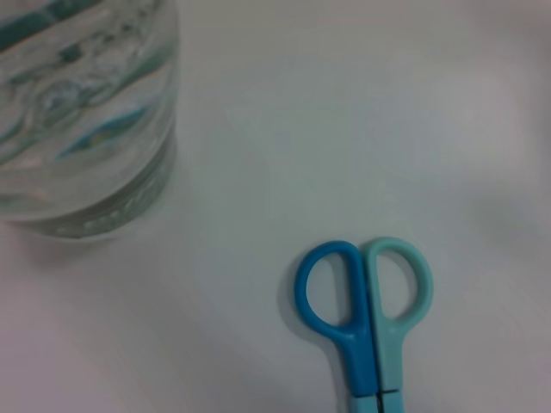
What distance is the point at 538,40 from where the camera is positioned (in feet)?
1.233

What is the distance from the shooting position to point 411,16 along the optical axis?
1.197 feet

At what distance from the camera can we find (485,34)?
371mm

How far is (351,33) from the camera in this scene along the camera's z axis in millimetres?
356

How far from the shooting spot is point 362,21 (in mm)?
359

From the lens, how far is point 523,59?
372 mm

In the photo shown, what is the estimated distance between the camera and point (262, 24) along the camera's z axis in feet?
1.137

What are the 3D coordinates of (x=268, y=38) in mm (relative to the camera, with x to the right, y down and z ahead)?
(-1, -112, 346)

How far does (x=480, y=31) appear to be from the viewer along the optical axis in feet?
1.218

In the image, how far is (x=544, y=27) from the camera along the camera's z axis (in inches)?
14.91
